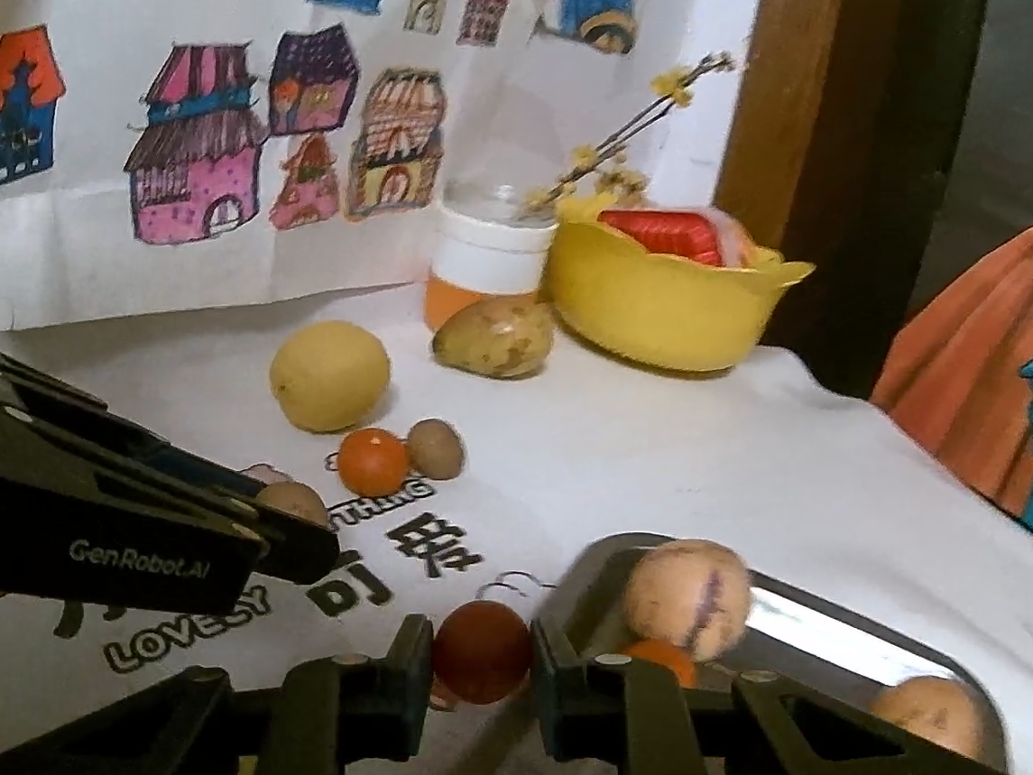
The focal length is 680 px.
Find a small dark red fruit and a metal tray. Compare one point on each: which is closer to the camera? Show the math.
Small dark red fruit: pixel (481, 652), depth ≈ 14.2 cm
Metal tray: pixel (876, 634), depth ≈ 25.0 cm
Compare the depths: 14.2 < 25.0
Answer: small dark red fruit
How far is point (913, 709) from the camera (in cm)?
18.8
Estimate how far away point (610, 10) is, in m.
0.451
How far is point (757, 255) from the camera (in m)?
0.511
